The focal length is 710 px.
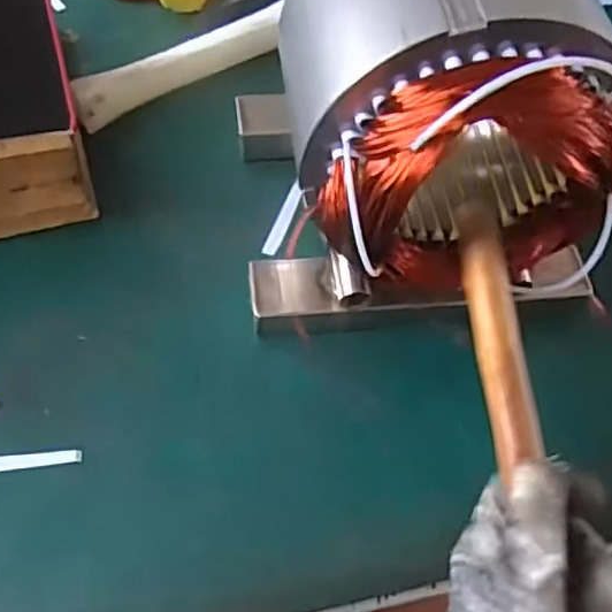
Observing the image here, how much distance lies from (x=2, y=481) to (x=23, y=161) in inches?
7.00

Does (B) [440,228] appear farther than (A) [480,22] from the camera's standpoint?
Yes

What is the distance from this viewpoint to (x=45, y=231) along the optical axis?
44.4 cm

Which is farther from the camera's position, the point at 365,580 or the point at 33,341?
the point at 33,341

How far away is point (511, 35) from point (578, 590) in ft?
0.76

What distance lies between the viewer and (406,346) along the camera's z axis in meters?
0.40

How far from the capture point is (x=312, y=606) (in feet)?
1.13

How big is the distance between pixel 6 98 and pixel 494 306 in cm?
37.9

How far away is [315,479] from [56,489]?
0.442 feet

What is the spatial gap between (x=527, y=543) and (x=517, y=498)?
0.064 feet

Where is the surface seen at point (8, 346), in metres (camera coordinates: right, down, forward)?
(-0.173, 0.024, 0.405)

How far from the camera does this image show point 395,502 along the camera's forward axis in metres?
0.38

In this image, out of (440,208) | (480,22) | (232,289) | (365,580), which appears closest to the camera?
(480,22)

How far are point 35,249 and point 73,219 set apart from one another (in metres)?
0.03

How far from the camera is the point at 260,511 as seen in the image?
14.31 inches

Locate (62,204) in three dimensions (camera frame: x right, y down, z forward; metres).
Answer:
(-0.148, -0.062, 0.427)

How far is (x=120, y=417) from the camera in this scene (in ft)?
1.25

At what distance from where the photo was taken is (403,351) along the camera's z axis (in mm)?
400

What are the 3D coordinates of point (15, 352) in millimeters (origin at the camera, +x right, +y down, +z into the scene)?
(-168, 27, 403)

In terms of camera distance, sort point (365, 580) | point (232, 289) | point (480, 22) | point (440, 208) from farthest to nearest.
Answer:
point (232, 289) → point (440, 208) → point (365, 580) → point (480, 22)

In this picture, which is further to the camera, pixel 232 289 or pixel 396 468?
pixel 232 289

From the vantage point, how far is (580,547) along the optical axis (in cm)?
30.9

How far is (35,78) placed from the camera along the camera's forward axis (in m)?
0.51
